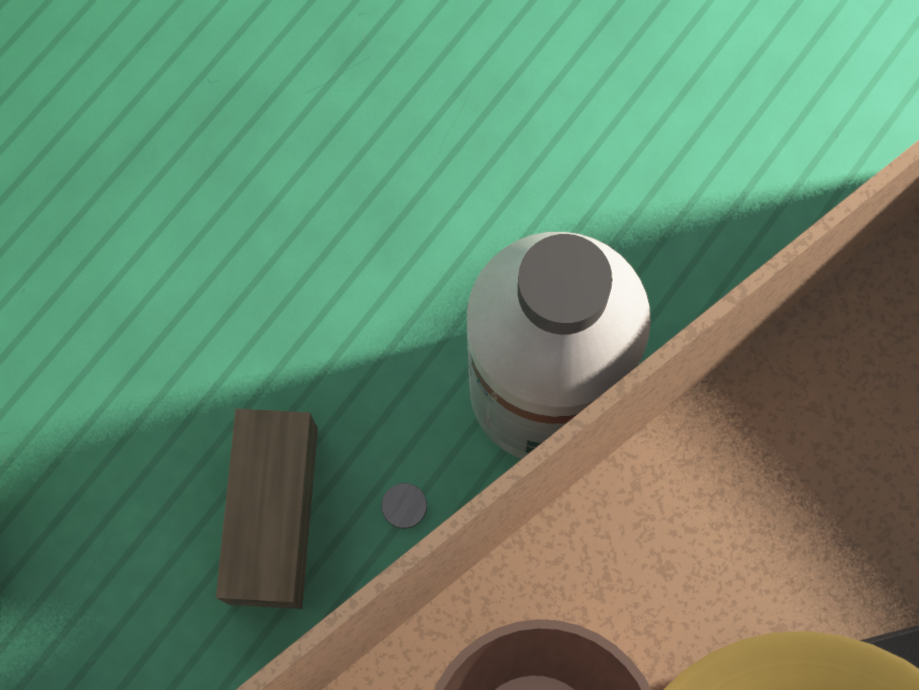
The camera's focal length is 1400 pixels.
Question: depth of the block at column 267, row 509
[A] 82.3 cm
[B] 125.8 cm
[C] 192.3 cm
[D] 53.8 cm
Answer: D

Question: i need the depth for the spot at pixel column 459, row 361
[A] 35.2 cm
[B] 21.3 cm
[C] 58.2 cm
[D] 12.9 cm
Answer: C

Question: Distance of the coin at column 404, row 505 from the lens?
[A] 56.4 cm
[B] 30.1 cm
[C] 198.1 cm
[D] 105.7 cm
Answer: A

